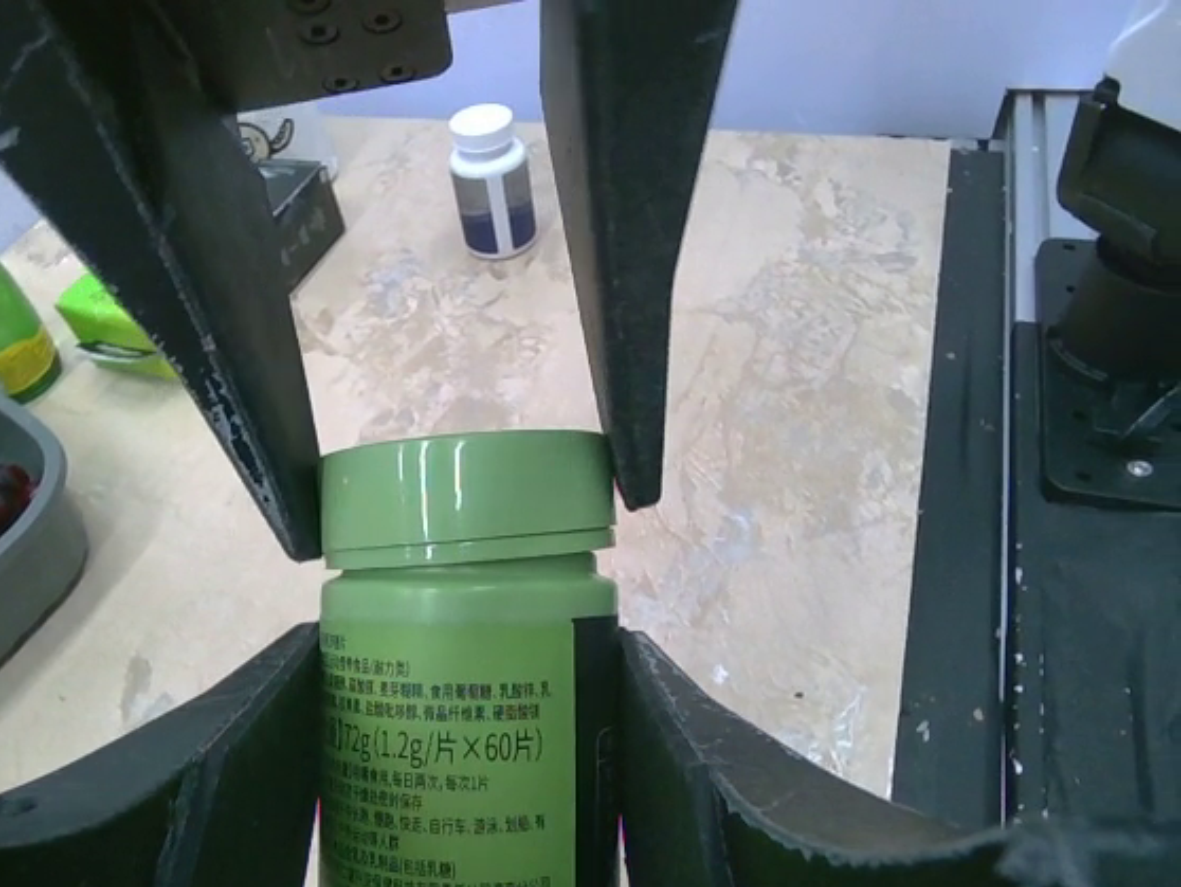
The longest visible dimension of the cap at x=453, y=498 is 4.4 centimetres.
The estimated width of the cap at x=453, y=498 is 1.7 centimetres.
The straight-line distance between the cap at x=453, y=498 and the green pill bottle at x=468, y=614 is 1.6 centimetres.
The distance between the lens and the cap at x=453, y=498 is 11.4 centimetres.
